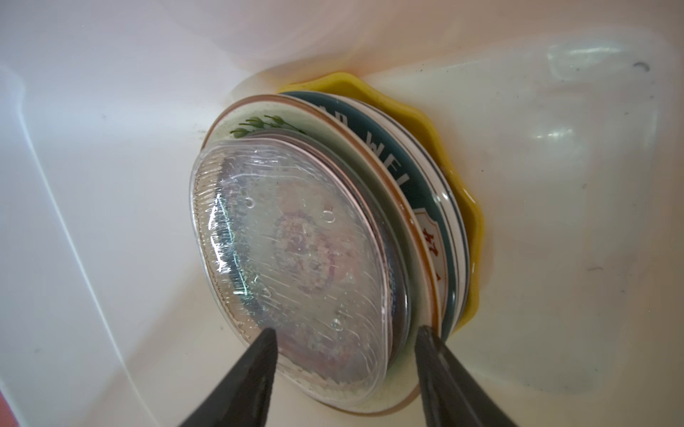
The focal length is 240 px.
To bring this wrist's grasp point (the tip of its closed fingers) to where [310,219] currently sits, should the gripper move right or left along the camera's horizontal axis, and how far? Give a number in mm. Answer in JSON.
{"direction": "left", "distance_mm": 20}

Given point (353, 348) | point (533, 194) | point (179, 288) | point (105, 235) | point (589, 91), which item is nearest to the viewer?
point (589, 91)

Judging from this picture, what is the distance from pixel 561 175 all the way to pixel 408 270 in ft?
0.281

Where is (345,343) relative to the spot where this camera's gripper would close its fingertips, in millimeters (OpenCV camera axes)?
(1, 35, 62)

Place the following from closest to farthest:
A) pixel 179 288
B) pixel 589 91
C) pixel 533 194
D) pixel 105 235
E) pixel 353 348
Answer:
pixel 589 91 < pixel 533 194 < pixel 353 348 < pixel 105 235 < pixel 179 288

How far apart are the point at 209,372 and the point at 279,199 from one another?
0.152 metres

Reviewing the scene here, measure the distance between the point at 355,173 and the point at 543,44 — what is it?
9.7 cm

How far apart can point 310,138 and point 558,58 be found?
0.113 meters

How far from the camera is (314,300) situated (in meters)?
0.170

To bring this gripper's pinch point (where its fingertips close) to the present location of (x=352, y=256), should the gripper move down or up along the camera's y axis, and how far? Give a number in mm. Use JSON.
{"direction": "up", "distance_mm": 22}

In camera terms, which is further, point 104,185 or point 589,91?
point 104,185

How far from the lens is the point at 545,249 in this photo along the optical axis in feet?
0.410

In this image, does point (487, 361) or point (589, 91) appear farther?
point (487, 361)

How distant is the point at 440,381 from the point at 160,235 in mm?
220

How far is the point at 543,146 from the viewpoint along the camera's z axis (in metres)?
0.113

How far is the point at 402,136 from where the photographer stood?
11.2 cm

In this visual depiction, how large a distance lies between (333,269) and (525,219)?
11.0 centimetres

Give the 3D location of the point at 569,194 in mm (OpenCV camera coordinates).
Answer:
(107, -4, 113)

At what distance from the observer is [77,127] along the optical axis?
5.83 inches

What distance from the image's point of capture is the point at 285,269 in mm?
177

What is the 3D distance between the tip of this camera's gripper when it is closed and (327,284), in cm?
6.4

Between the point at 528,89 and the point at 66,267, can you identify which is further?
the point at 66,267

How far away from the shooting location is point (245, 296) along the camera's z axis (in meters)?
0.192

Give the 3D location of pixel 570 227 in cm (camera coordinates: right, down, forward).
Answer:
(11.0, 1.1, 11.7)

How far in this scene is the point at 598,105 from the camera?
0.100m

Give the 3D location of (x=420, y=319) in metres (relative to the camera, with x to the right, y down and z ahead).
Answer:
(0.033, 0.047, 0.104)

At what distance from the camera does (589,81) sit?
0.099m
